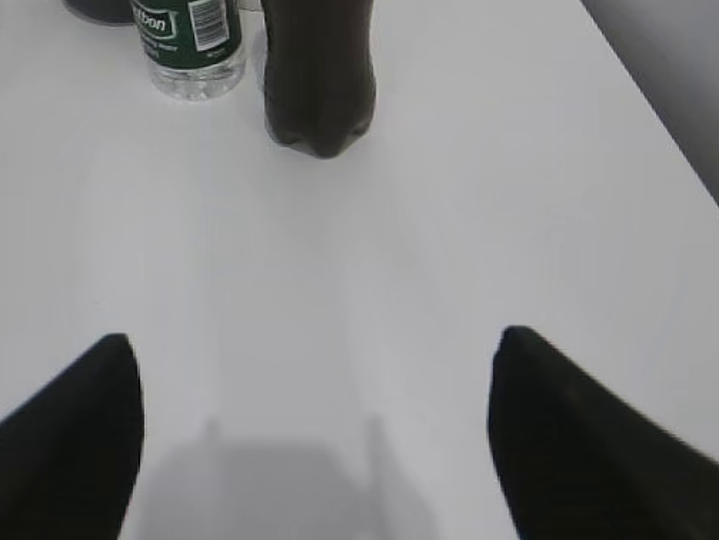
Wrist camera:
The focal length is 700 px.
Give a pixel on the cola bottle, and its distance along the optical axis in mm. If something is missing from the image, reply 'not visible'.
column 316, row 39, 303 mm
